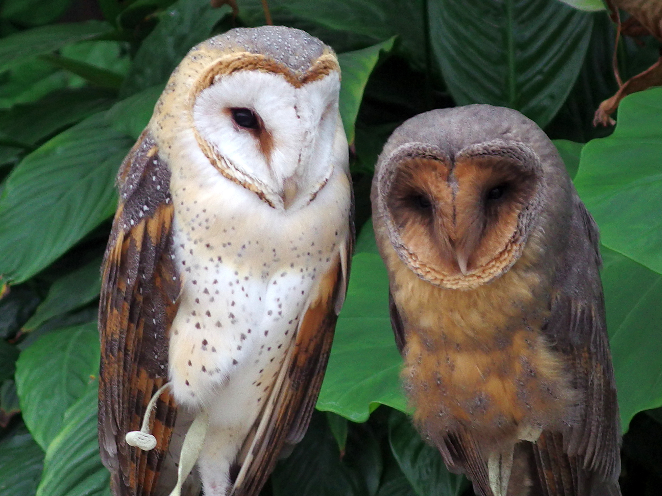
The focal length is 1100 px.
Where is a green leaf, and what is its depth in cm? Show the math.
Position in the image: (363, 343)
Endpoints: (359, 421), (371, 224)
Apparent span = sqrt((371 - 359)**2 + (421 - 224)**2) = 197 px
True span ~ 10.0 cm
Depth = focal length * true span / apparent span = 1100 * 10.0 / 197 = 55.8 cm
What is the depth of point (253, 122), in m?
0.420
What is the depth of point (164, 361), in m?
0.472
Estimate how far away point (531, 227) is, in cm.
42.2
